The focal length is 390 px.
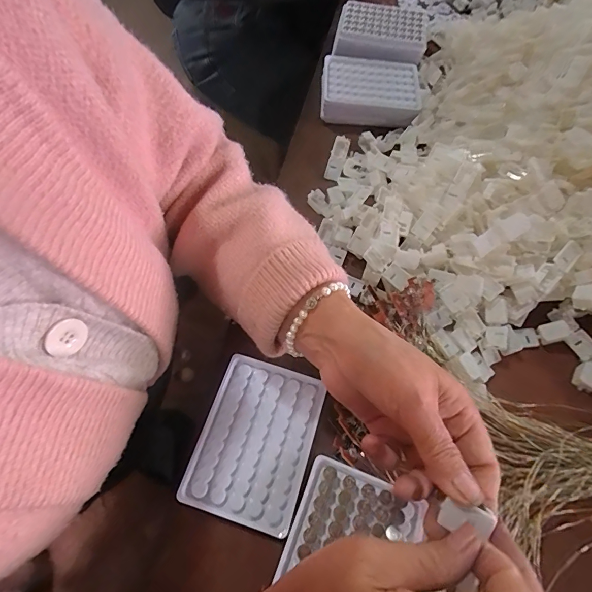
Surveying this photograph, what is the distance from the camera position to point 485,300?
0.397 m

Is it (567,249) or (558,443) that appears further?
(567,249)

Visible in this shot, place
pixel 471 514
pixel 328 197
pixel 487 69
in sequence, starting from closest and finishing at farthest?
pixel 471 514 → pixel 328 197 → pixel 487 69

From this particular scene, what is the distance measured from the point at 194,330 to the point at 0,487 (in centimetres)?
27.8

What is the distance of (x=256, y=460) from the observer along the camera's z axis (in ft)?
1.102

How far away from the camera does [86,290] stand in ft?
0.747

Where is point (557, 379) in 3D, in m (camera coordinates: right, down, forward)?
(0.258, 0.082, 0.382)

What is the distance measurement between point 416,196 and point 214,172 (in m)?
0.225

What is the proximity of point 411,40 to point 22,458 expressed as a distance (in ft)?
2.163

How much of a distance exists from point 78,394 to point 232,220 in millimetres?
167

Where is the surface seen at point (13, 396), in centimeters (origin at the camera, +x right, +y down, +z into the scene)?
(-14.5, 5.2, 19.9)

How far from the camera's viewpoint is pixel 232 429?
34.3 centimetres

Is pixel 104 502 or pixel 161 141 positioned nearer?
pixel 161 141

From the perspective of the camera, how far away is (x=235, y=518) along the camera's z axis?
1.021 ft

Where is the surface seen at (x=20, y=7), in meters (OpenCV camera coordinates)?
(-0.133, -0.140, 0.188)

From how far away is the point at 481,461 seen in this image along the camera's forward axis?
24.2 centimetres

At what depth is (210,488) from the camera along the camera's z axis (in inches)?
12.65

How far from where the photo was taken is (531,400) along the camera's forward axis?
370 millimetres

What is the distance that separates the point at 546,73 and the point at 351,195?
27.9 centimetres

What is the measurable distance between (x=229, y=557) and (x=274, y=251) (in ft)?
0.809

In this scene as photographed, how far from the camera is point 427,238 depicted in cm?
42.1

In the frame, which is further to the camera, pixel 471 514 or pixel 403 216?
pixel 403 216

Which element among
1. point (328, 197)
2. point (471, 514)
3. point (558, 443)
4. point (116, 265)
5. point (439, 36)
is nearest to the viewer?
point (471, 514)
